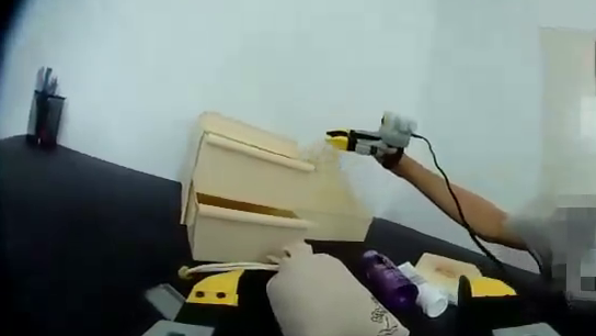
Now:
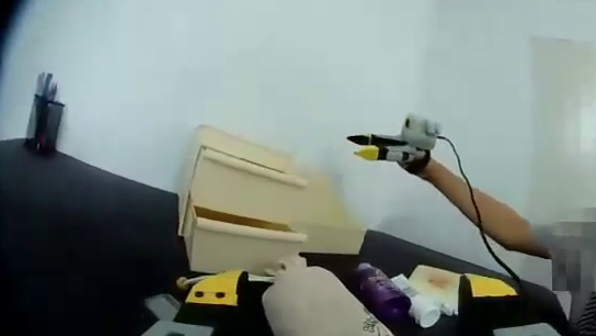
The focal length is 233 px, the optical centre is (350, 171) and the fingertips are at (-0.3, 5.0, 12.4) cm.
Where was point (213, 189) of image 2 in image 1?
[216, 175]
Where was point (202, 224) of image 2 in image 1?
[204, 211]
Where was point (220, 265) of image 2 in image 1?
[224, 252]
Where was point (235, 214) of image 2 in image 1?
[238, 200]
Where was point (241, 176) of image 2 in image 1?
[245, 161]
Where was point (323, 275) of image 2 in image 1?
[330, 262]
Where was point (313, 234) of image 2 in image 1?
[319, 221]
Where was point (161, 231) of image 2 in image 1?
[163, 220]
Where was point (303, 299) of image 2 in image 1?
[308, 289]
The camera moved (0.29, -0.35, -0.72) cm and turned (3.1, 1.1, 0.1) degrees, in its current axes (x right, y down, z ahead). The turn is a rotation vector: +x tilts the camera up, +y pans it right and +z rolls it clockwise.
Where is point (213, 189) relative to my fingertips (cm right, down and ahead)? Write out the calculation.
Match in image 1: (216, 175)
Lens distortion: too large to triangulate
Estimated depth ≈ 20.7 cm
Right of the camera ≈ -14.0 cm
Down from the camera ≈ 1.8 cm
From the fingertips = (right, down, depth) - fingertips = (-14.0, 1.8, 20.7) - (-0.3, 5.0, 12.4) = (-13.7, -3.2, 8.3) cm
Between the fingers? no
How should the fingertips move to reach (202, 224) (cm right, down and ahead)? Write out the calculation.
Match in image 1: (204, 211)
Lens distortion: too large to triangulate
Estimated depth ≈ 17.4 cm
Right of the camera ≈ -13.3 cm
Down from the camera ≈ 4.7 cm
From the fingertips = (right, down, depth) - fingertips = (-13.3, 4.7, 17.4) - (-0.3, 5.0, 12.4) = (-13.0, -0.3, 5.0) cm
Between the fingers? no
